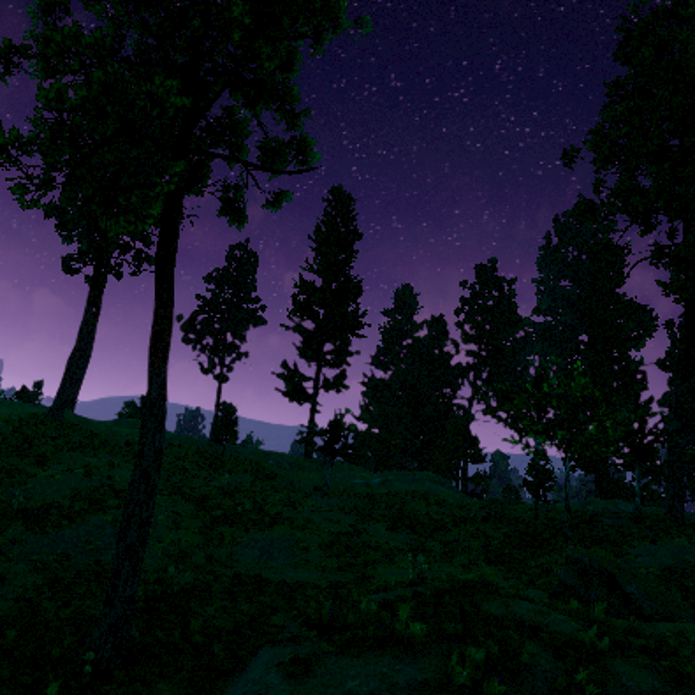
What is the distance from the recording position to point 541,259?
258 feet

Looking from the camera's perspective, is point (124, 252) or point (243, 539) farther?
point (124, 252)

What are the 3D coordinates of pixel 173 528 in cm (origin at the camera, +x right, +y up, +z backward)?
(-633, -645, -2015)

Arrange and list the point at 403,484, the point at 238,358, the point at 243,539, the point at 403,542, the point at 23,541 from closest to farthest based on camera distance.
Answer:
the point at 23,541, the point at 243,539, the point at 403,542, the point at 403,484, the point at 238,358

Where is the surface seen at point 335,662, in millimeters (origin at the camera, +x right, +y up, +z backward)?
(-237, -4532, -8593)

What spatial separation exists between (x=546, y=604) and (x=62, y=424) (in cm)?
2935

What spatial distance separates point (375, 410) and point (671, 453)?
97.6 feet

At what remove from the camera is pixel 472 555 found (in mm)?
23903

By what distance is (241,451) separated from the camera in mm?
40798

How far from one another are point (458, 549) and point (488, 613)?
47.0 feet

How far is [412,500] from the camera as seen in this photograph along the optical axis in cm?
3636

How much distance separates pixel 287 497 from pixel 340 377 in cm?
2414

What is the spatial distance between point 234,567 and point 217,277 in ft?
145

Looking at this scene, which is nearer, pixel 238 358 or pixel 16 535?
pixel 16 535

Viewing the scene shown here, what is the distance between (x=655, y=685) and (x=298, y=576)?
1132cm

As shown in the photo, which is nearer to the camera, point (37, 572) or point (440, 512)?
point (37, 572)

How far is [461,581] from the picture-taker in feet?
37.7

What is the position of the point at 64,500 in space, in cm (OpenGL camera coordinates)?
(-1131, -605, -2165)

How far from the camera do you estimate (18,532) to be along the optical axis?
17.7 m

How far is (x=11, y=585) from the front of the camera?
50.7 feet

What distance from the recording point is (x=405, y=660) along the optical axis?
8286 millimetres

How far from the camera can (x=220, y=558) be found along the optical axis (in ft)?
63.3

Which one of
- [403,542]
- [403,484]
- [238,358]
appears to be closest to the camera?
[403,542]
